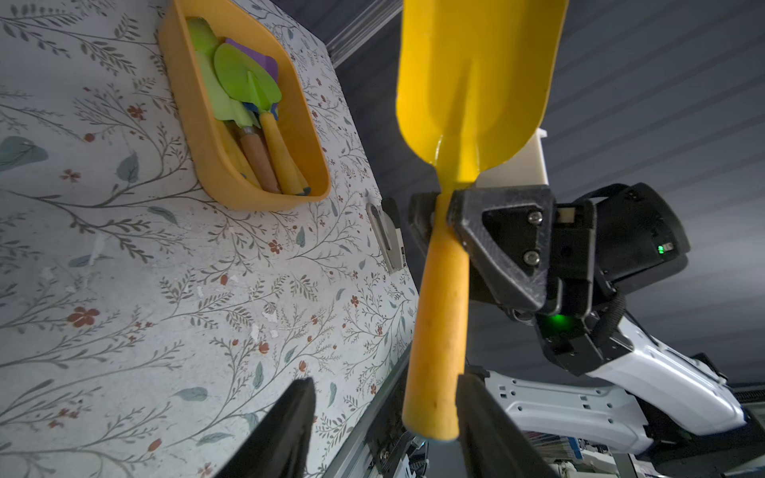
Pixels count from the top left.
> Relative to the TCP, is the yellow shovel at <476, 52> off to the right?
Yes.
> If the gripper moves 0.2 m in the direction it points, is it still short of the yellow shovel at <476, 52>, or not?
No.
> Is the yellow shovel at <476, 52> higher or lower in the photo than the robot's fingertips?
Higher.
